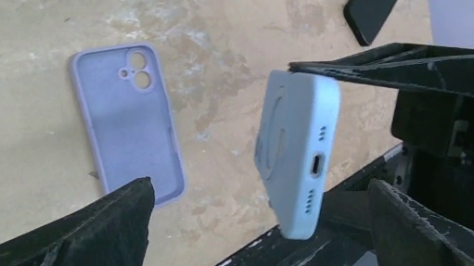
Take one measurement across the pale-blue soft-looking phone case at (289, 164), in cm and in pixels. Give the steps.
Physical size ~ 6.7 cm
Endpoints: (278, 222), (307, 74)
Size in pixels = sqrt((307 - 278)**2 + (222 - 74)**2) = 151 px
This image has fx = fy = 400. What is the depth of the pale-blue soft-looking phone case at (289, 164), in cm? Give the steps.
Depth = focal length * physical size / size in pixels = 400 * 6.7 / 151 = 17.7 cm
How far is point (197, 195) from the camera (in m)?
0.412
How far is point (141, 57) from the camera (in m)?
0.366
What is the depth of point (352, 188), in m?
0.584
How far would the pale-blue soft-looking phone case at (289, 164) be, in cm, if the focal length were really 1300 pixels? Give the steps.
Depth = focal length * physical size / size in pixels = 1300 * 6.7 / 151 = 57.7 cm
